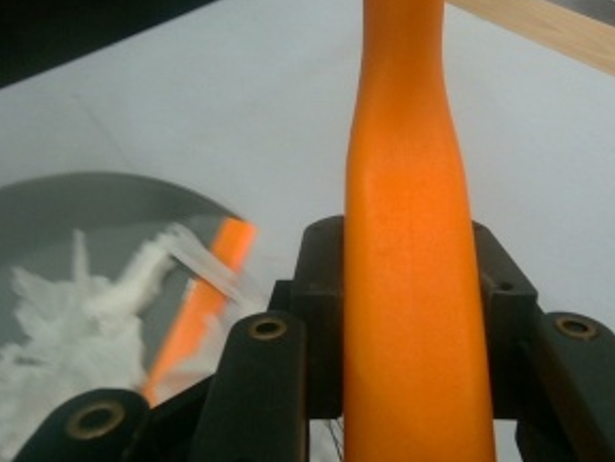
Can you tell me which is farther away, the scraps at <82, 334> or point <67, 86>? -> point <67, 86>
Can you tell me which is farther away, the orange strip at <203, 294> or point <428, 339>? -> orange strip at <203, 294>
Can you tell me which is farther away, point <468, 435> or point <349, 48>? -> point <349, 48>
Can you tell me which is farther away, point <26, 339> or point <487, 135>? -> point <487, 135>
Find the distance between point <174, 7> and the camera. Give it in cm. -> 43.8
